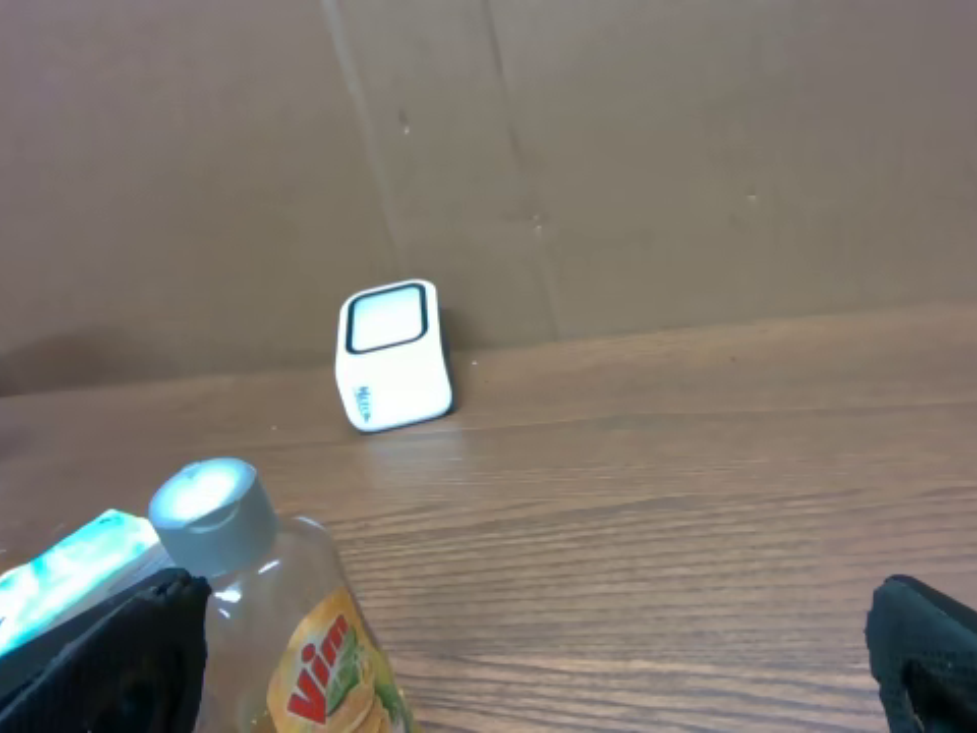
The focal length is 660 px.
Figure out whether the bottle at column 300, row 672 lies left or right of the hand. To line up with the bottle at column 300, row 672, the gripper must shift left.
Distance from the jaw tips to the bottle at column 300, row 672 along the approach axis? To be level with the bottle at column 300, row 672, the gripper must still advance 76 millimeters.
